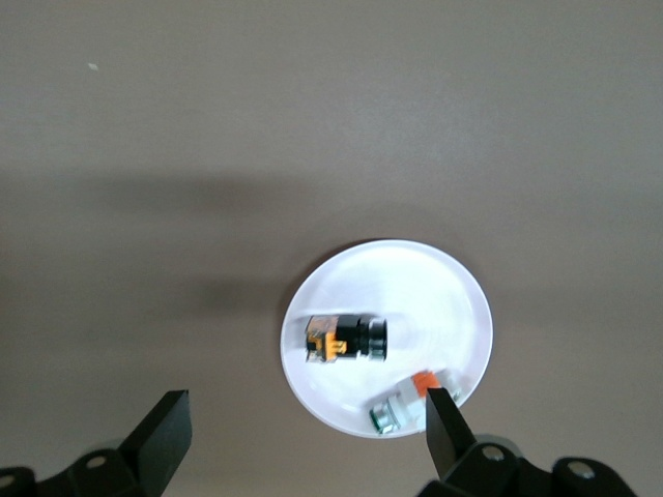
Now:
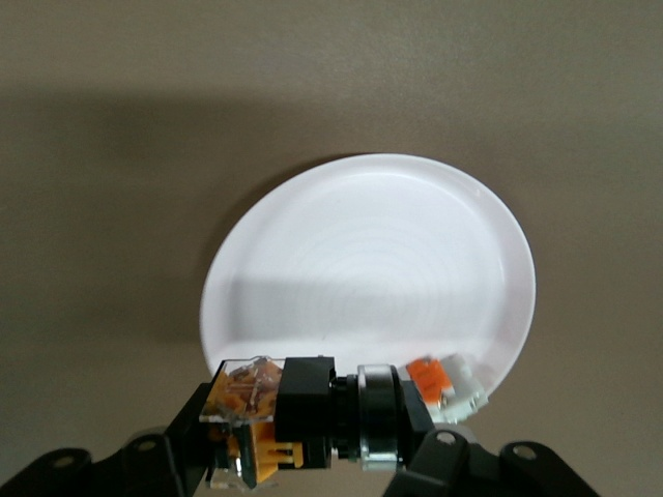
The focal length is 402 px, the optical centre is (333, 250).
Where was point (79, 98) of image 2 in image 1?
[225, 211]
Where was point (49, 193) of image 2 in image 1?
[202, 261]
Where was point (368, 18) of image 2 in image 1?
[383, 167]
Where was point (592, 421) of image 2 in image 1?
[554, 429]
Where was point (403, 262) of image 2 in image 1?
[407, 305]
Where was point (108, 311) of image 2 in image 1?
[225, 331]
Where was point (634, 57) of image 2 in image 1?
[543, 183]
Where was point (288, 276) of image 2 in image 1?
[335, 313]
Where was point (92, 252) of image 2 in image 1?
[221, 295]
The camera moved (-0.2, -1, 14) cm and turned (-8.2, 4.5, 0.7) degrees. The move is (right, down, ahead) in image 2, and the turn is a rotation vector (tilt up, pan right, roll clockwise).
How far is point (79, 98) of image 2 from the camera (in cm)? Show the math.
In image 1: (225, 211)
Lens distortion: small
Without the rotation = (225, 211) rotated by (8.2, -4.5, -0.7) degrees = (186, 152)
Parallax in x = 186 − 79 = 107 px
Pixels from centre = 186 − 333 = -147 px
Depth = (focal length × move right − pixels from centre × move ahead) ÷ parallax = (402 × (-0.2) − (-147) × 14) ÷ 107 = (-80.4 − (-2058)) ÷ 107 = 1977.6 ÷ 107 = 18.5 cm
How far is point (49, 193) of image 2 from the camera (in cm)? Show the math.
In image 1: (202, 261)
Lens distortion: small
Without the rotation = (202, 261) rotated by (8.2, -4.5, -0.7) degrees = (165, 205)
Parallax in x = 165 − 49 = 116 px
Pixels from centre = 165 − 333 = -168 px
Depth = (focal length × move right − pixels from centre × move ahead) ÷ parallax = (402 × (-0.2) − (-168) × 14) ÷ 116 = (-80.4 − (-2352)) ÷ 116 = 2271.6 ÷ 116 = 19.6 cm
